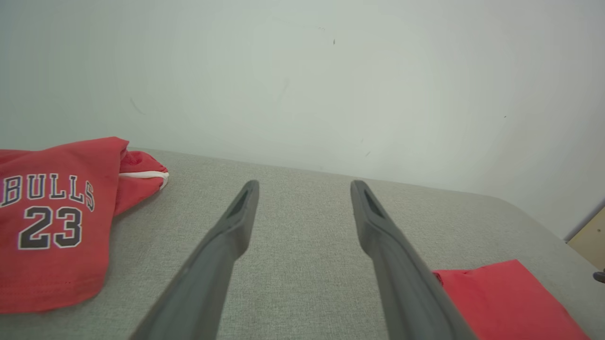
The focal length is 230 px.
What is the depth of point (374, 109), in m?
0.568
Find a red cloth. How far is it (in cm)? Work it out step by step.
Pixel: (66, 191)
Edges: (83, 141), (83, 300)
Apparent size = 300 - 141 = 159 px
Actual size ≈ 12.9 cm
Depth = focal length × actual size / apparent size = 230 × 12.9 / 159 = 18.7 cm
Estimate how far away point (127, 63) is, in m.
0.446
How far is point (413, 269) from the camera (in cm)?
6.1
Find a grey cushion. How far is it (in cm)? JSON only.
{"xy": [303, 293], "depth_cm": 21.8}
